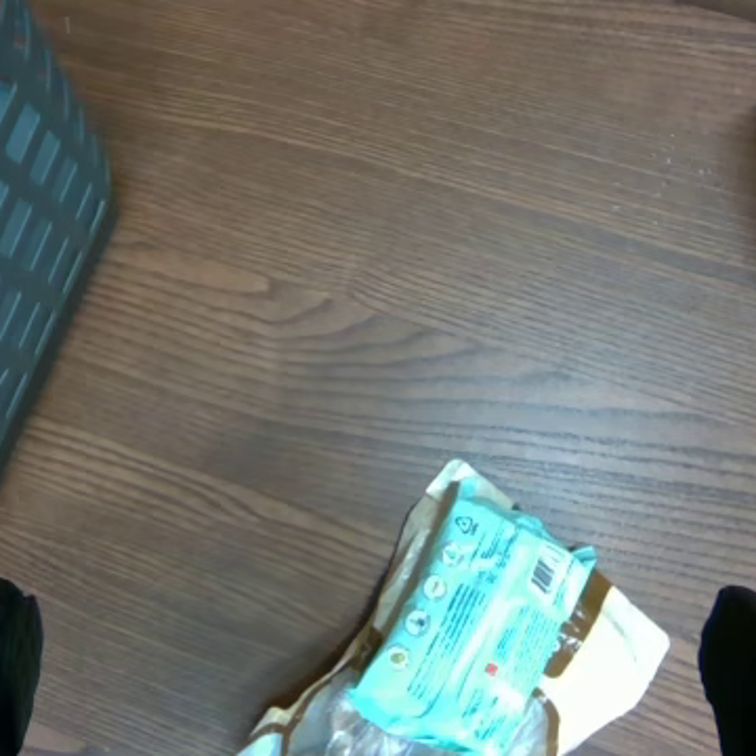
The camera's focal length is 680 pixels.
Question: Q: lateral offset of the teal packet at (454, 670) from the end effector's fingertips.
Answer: Around 0.048 metres to the right.

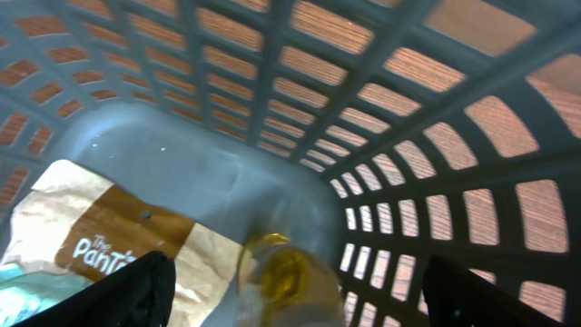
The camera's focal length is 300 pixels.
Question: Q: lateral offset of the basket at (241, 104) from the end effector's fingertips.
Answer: Around 0.029 metres to the left.

